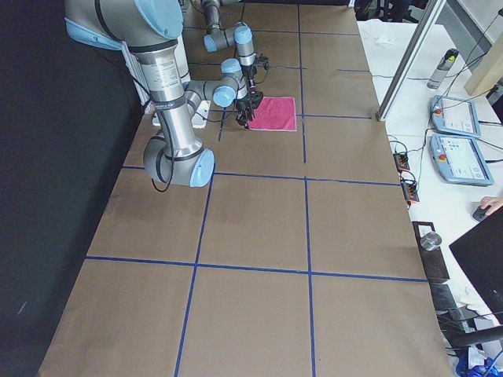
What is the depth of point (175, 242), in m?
1.069
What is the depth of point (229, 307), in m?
0.939
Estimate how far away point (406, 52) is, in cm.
117.8
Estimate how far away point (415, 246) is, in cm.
106.2
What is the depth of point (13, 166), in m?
0.785
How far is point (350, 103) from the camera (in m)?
1.515
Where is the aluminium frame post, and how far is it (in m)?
(434, 12), 1.015 m
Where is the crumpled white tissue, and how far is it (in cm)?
(384, 39), 203.8 cm
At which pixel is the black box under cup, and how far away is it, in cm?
(435, 267), 105.2 cm
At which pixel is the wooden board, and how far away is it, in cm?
(488, 71), 159.5 cm
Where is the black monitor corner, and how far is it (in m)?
(479, 251), 0.880 m
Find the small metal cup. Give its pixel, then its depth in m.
(430, 241), 1.081 m
